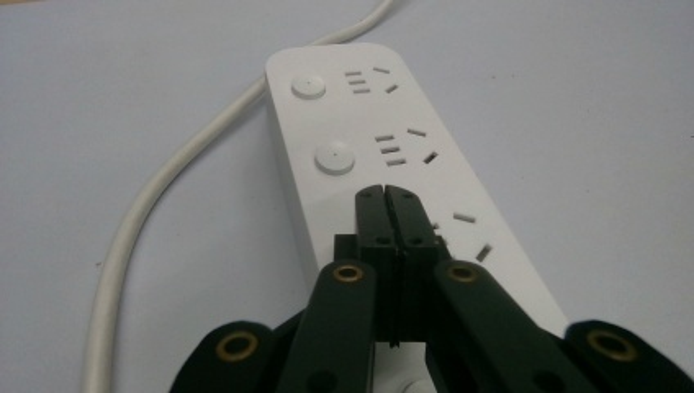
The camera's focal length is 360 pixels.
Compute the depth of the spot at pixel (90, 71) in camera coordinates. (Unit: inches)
Around 7.6 inches
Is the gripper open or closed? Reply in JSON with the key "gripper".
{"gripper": "closed"}
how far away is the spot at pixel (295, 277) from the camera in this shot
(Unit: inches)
Around 5.3 inches
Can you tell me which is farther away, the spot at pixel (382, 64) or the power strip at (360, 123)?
The spot at pixel (382, 64)
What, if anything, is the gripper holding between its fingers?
Nothing
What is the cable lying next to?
The white power strip
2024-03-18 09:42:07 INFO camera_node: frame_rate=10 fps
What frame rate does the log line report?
The log line reports a frame rate of 10 fps.
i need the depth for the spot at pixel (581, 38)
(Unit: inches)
Around 10.6 inches
